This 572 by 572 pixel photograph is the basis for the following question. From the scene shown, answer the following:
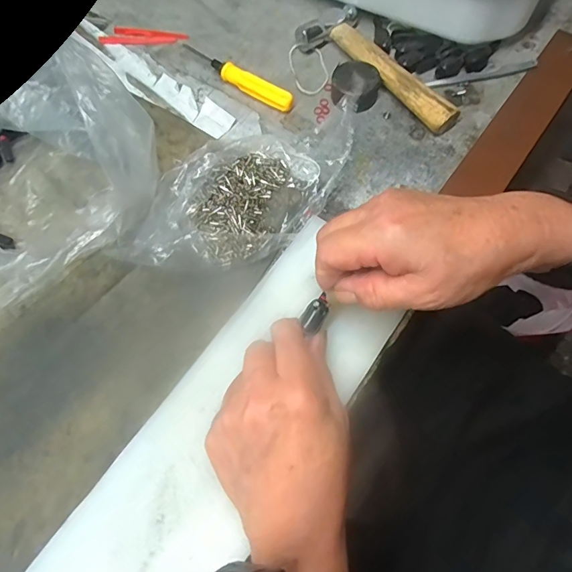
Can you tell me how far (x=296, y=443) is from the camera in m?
0.211

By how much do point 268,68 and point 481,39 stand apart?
18.4 cm

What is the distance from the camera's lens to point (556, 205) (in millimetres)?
226

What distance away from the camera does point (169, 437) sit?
26.5cm

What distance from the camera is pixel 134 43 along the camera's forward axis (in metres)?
0.410

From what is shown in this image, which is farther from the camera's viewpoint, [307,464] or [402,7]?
[402,7]

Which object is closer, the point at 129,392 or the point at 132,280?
the point at 129,392

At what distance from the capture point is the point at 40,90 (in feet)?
1.117

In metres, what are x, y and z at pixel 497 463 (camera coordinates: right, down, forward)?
(0.130, 0.109, 0.269)

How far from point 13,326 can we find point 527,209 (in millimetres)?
330

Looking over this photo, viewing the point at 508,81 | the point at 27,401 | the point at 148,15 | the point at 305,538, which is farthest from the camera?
the point at 148,15

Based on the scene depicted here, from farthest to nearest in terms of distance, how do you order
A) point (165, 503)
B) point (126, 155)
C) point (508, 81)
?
point (508, 81) → point (126, 155) → point (165, 503)

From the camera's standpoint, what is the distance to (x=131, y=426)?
0.277 m

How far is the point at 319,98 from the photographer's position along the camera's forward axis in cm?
37.9

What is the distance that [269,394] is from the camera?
21.7cm

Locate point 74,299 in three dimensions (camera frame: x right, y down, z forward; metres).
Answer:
(-0.150, 0.010, 0.312)

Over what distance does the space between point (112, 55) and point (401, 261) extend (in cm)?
34.9

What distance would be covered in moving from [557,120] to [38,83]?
126.7 centimetres

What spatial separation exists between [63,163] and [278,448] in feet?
0.952

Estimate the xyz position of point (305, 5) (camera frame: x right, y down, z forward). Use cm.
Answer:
(1.8, -26.9, 42.2)

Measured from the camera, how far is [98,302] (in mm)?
311

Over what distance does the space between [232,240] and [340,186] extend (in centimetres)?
9.6

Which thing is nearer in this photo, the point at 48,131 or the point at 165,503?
the point at 165,503
